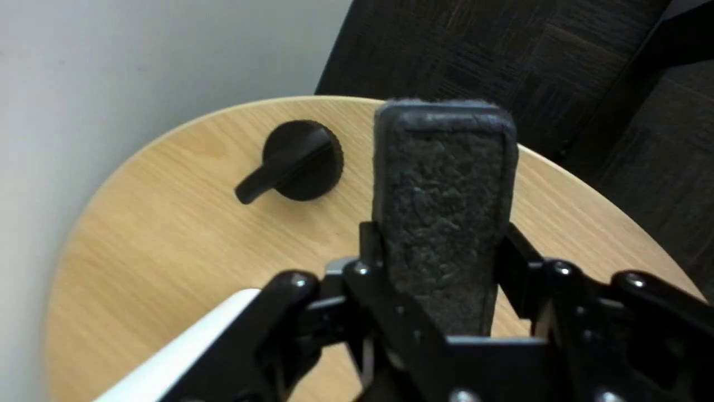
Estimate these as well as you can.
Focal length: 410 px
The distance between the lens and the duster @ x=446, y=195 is 14.6 cm.
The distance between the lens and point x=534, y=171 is 31.6 cm.
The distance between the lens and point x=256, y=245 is 39.3 cm.
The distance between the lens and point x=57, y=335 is 48.5 cm.
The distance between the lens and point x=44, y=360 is 49.8 cm.
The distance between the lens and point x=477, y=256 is 15.4 cm.
